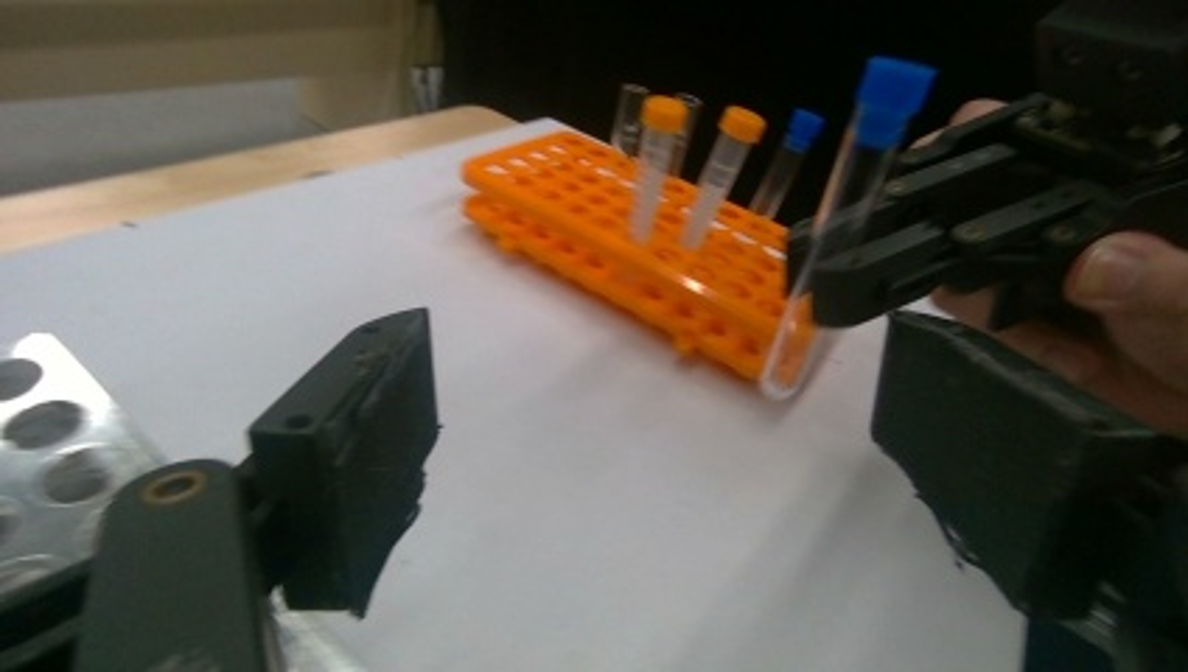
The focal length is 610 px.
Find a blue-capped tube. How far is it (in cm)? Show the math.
Position in the image: (898, 79)
Opposite edges: (815, 219), (862, 237)
Size in the image = sqrt((862 - 815)^2 + (237 - 219)^2) = 50 px
True size: about 1.4 cm
Distance = focal length * true size / size in the image = 610 * 1.4 / 50 = 17.1 cm
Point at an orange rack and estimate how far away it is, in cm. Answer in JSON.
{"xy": [550, 203], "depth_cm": 37.9}
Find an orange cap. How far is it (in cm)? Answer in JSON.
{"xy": [741, 121], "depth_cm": 31.7}
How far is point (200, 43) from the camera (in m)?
1.361
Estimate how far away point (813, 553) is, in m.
0.270
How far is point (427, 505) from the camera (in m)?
0.251
